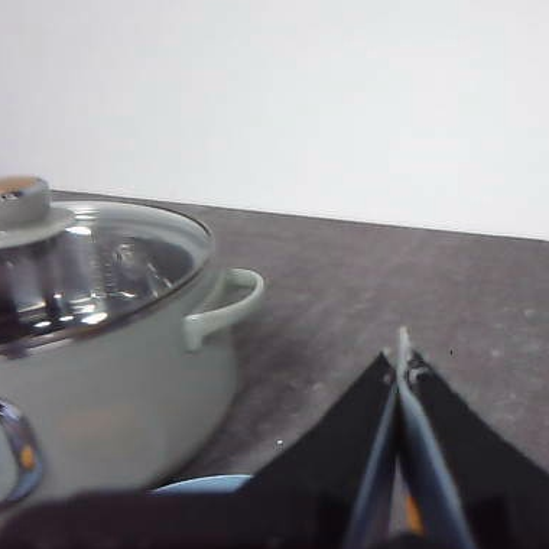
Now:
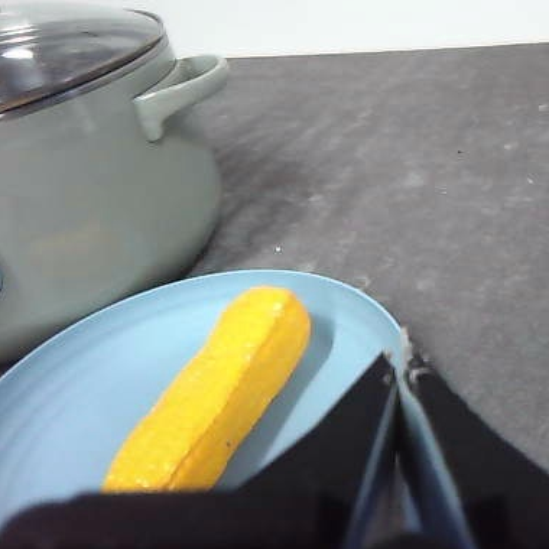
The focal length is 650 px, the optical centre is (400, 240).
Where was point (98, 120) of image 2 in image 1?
[151, 337]
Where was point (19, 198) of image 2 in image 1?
[72, 406]
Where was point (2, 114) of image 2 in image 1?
[71, 338]
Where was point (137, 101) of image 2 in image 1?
[185, 320]
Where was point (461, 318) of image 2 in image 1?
hidden
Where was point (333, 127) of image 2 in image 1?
[337, 306]
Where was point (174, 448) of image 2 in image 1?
out of view
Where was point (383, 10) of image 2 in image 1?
[393, 191]
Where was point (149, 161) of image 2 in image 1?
[184, 368]
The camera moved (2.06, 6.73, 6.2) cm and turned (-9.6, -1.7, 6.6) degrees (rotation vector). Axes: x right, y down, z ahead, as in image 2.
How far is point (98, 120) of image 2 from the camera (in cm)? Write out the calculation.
Match in image 1: (151, 337)
Lens distortion: small
Without the rotation = (151, 337) rotated by (9.6, 1.7, -6.6) degrees = (182, 253)
Disparity in y = 253 − 120 = 133 px
Pixels from centre = 253 − 240 = 13 px
Depth = (focal length × move down − pixels from centre × move ahead) / disparity = (650 × 6.73 − 13 × 6.2) / 133 = (4374.5 − 80.6) / 133 = 4293.9 / 133 = 32.3 cm
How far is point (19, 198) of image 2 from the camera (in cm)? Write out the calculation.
Match in image 1: (72, 406)
Lens distortion: small
Without the rotation = (72, 406) rotated by (9.6, 1.7, -6.6) degrees = (120, 326)
Disparity in y = 326 − 198 = 128 px
Pixels from centre = 326 − 240 = 86 px
Depth = (focal length × move down − pixels from centre × move ahead) / disparity = (650 × 6.73 − 86 × 6.2) / 128 = (4374.5 − 533.2) / 128 = 3841.3 / 128 = 30.0 cm
